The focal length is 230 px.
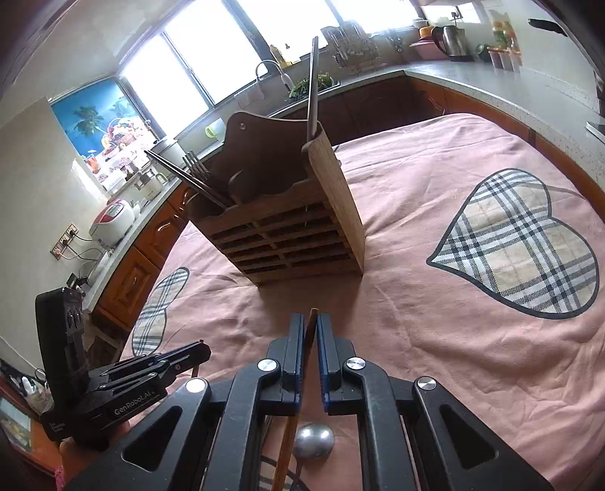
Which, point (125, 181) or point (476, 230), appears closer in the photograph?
point (476, 230)

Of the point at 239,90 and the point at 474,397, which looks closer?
the point at 474,397

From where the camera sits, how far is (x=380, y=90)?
89.9 centimetres

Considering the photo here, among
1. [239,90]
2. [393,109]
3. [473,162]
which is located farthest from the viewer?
[239,90]

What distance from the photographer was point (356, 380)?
73 millimetres

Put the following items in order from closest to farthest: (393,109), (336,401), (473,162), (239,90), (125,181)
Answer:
(336,401), (473,162), (393,109), (125,181), (239,90)

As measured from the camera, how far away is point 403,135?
0.389m

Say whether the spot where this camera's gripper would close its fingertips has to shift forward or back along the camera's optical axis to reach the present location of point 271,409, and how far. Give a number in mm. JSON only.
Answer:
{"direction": "back", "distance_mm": 62}

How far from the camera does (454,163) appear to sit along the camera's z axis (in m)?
0.269

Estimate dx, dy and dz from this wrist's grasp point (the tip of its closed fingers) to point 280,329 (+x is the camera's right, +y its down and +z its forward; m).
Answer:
(-0.029, 0.036, 0.101)

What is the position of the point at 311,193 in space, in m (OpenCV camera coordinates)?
(0.003, -0.049, 0.169)

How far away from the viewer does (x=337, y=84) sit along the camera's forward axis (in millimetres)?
1022

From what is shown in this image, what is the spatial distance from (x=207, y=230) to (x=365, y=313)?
17.6 centimetres

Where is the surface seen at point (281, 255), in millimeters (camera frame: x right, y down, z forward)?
(-26, -4, 233)

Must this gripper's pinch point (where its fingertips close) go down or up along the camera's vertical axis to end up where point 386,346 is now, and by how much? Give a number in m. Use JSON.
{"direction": "down", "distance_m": 0.034}

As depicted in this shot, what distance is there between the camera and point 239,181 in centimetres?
18.4

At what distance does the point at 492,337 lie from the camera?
0.127 metres

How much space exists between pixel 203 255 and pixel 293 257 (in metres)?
0.263

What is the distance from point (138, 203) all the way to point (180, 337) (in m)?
1.478

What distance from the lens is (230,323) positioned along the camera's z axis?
0.878ft

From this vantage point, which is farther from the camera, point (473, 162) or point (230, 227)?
point (473, 162)

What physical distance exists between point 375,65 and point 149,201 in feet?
5.691

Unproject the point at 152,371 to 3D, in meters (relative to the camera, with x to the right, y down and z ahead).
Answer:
(-0.119, 0.086, 0.135)

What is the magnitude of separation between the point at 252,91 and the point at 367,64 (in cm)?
86.2

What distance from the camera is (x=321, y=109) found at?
1.030 m

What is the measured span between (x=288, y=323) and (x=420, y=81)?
1.035 metres

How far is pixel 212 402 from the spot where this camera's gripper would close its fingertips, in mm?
75
